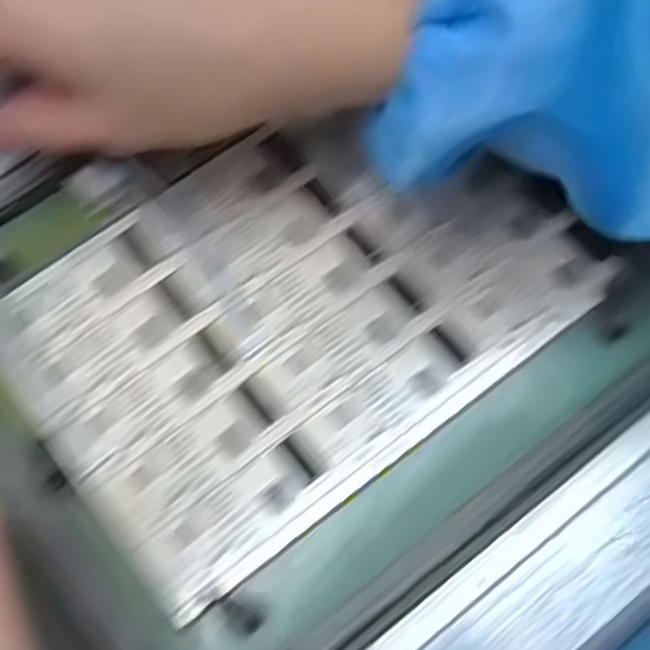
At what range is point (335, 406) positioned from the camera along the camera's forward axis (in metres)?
0.293

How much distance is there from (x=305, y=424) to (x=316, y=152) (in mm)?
109

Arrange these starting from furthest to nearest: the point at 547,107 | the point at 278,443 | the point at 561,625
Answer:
the point at 278,443
the point at 561,625
the point at 547,107

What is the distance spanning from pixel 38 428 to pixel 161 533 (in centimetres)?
5.5

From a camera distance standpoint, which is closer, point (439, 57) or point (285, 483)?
point (439, 57)

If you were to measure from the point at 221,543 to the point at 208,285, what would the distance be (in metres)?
0.090

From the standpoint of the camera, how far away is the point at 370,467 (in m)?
0.284

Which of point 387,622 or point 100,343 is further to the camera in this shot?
point 100,343

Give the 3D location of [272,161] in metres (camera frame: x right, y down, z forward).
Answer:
(-0.020, -0.060, 0.323)

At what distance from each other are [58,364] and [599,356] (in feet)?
0.615

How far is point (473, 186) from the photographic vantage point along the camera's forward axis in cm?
32.3

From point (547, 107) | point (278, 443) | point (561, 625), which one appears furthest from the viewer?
point (278, 443)

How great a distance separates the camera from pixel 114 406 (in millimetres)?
290

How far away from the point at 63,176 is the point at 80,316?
53 millimetres

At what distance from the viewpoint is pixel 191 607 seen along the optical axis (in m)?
0.267

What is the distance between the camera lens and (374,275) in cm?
30.9

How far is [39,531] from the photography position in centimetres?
26.5

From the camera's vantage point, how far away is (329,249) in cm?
31.4

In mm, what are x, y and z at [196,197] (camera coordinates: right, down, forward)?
(-47, -46, 314)

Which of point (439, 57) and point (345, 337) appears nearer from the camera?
point (439, 57)

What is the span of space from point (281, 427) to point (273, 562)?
0.045 metres

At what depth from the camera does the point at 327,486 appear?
280 mm

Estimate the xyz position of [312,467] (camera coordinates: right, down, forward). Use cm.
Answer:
(-0.4, 4.8, 28.3)
